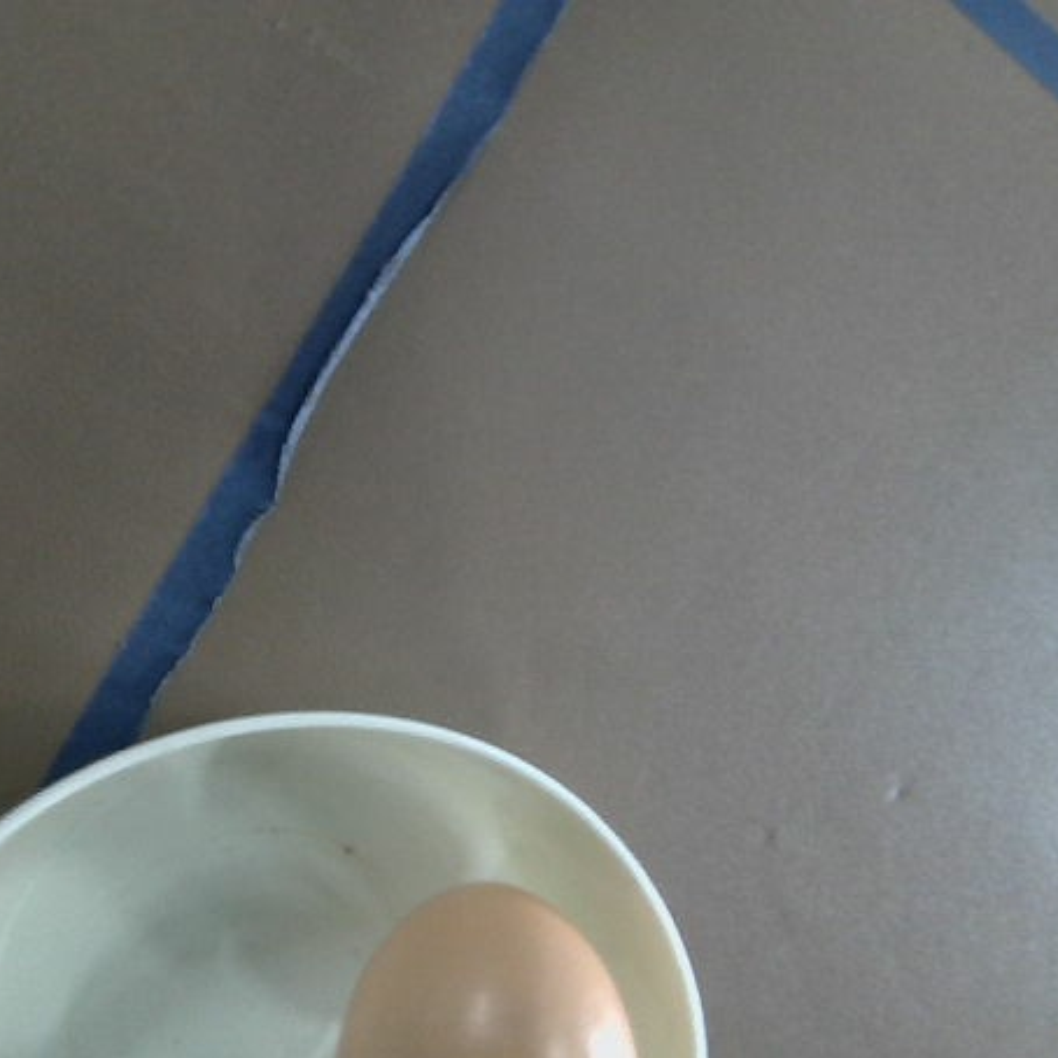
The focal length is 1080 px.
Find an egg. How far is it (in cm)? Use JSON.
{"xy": [485, 1012], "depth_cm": 15.4}
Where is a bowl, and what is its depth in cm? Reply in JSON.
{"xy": [147, 944], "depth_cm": 18.1}
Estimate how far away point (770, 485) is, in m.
0.204
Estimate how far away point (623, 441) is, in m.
0.196
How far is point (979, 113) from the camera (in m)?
0.208
